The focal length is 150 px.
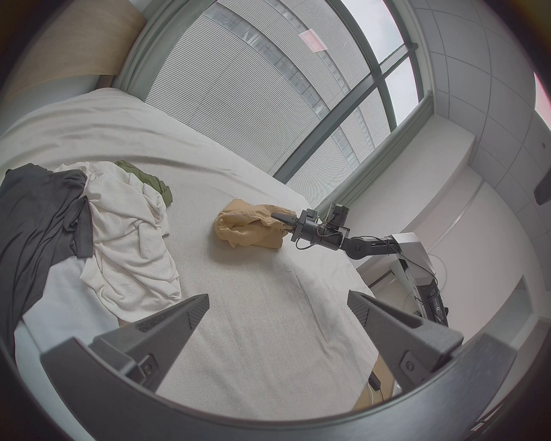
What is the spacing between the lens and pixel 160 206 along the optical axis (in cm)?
24.0

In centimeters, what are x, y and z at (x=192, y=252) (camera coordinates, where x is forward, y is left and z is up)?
(27.6, 16.8, -6.5)

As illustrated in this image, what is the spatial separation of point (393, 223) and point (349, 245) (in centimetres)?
179.6

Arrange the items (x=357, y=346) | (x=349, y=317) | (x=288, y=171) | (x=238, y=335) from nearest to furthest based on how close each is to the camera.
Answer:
(x=238, y=335), (x=357, y=346), (x=349, y=317), (x=288, y=171)

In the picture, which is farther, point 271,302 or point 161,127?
point 161,127

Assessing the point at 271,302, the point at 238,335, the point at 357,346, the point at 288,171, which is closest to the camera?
the point at 238,335

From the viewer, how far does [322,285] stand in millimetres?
518

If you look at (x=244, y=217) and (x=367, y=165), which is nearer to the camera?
(x=244, y=217)

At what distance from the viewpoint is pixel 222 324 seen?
21.5 cm

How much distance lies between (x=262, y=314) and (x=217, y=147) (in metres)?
0.969

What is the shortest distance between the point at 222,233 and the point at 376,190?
219.0 centimetres

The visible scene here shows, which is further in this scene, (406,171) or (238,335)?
(406,171)

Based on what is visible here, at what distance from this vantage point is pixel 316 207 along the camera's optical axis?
1.925 meters

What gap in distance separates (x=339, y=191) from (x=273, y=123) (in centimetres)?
113.3

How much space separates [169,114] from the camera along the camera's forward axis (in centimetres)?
76.1

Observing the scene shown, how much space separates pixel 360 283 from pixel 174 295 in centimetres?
106.6

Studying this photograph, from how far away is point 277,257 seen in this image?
18.40 inches

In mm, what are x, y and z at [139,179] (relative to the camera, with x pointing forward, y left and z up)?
(243, 289, 88)

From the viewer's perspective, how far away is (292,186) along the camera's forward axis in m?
1.588

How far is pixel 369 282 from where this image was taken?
6.824ft

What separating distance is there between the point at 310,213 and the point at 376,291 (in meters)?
2.495

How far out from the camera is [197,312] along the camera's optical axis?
0.071 metres

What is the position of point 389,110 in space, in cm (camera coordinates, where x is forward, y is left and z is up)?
(130.1, -143.4, 138.2)
